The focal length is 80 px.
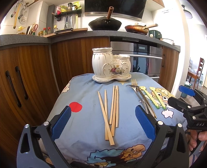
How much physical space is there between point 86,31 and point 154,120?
59.0 cm

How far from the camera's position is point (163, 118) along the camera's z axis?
144 millimetres

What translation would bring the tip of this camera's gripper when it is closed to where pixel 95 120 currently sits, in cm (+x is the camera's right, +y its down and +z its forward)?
(-1.6, 4.6, 3.8)

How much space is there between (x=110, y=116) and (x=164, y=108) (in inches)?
6.28

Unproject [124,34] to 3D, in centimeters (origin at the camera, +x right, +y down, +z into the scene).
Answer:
(16.6, -37.9, 50.0)

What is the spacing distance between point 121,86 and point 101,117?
0.178 metres

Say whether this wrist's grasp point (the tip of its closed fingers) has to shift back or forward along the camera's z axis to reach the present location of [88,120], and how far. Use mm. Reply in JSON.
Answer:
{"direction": "forward", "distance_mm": 36}

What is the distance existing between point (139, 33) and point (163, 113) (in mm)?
936

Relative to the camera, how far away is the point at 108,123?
16.0 cm

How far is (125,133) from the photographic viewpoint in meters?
0.132

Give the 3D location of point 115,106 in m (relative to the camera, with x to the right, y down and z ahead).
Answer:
(0.035, 0.058, 0.209)

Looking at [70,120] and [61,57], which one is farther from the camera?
[61,57]

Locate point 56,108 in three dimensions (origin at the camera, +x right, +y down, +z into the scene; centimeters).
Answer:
(-13.6, 6.9, 20.1)

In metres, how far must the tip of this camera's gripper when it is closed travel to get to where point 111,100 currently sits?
0.109

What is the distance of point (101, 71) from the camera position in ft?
1.024

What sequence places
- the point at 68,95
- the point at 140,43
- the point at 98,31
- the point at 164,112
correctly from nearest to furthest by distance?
1. the point at 164,112
2. the point at 68,95
3. the point at 98,31
4. the point at 140,43

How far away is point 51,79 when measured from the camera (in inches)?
20.42

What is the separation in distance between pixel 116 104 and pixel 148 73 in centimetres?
67.5

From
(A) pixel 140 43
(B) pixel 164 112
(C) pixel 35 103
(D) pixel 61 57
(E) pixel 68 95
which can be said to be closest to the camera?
(B) pixel 164 112

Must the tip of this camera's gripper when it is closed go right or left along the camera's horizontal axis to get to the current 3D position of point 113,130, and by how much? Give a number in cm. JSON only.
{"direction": "right", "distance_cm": 2.2}

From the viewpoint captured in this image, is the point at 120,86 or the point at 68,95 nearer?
the point at 68,95

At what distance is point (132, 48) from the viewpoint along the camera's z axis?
58.4cm

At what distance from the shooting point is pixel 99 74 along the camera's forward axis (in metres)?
0.324

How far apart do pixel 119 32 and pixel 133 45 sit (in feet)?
0.565

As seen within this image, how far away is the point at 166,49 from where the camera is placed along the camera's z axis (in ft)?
2.015

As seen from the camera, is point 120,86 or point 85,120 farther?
point 120,86

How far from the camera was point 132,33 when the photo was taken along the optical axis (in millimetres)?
499
